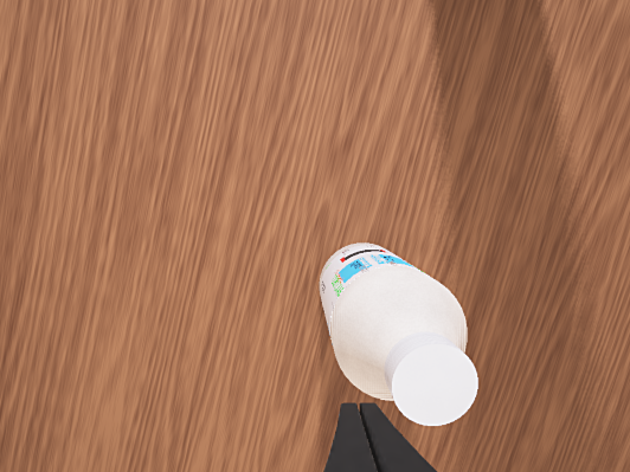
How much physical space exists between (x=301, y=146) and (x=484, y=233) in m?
0.14

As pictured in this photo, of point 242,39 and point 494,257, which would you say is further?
point 494,257

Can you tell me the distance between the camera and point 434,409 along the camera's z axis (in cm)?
15.0

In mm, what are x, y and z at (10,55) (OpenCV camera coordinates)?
(-202, -120, 282)

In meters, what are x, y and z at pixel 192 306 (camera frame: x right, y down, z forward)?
(-0.088, 0.051, 0.305)

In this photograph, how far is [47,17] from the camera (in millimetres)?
281

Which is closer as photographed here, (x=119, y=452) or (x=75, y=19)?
(x=75, y=19)

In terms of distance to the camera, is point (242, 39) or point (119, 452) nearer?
point (242, 39)

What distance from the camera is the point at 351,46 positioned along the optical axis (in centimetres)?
29.3

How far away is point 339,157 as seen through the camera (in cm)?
30.0

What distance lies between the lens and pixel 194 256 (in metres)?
0.30

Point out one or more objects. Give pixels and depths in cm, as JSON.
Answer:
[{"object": "bottle", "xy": [397, 331], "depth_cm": 16.8}]

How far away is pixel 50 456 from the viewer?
1.021 ft

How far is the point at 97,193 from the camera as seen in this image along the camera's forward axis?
0.964 feet

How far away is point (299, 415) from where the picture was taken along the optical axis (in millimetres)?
317

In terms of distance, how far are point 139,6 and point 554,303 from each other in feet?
1.16

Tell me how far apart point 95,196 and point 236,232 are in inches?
3.95

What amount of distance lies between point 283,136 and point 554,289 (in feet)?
0.73
